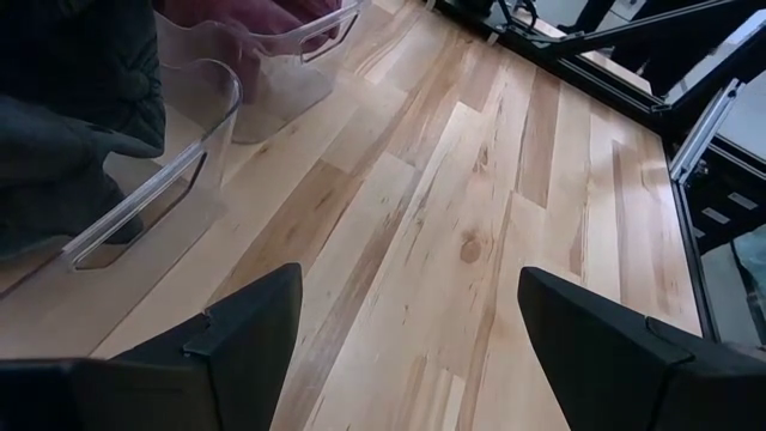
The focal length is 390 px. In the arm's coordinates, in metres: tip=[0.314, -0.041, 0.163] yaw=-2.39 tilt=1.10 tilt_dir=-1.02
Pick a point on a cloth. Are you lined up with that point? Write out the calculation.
Cloth: pixel (80, 99)
Spot straight below the gripper: (300, 420)
Gap right in the picture ≈ -0.156 m
Gap up in the picture ≈ 0.126 m
Picture right, in the arm's axes = (cos(yaw), sin(yaw)) = (cos(-2.39), sin(-2.39)) = (-0.731, -0.683)
Picture up, in the arm's axes = (-sin(yaw), cos(yaw)) = (0.683, -0.731)
Move = gap right · picture right + gap up · picture up = -0.156 · (-0.731, -0.683) + 0.126 · (0.683, -0.731) = (0.200, 0.014) m
New position = tip + move = (0.314, -0.041) + (0.200, 0.014) = (0.514, -0.027) m
Distance to move = √(0.200² + 0.014²) = 0.200 m
Lined up (within 0.02 m)? 0.200 ≥ 0.02, so no
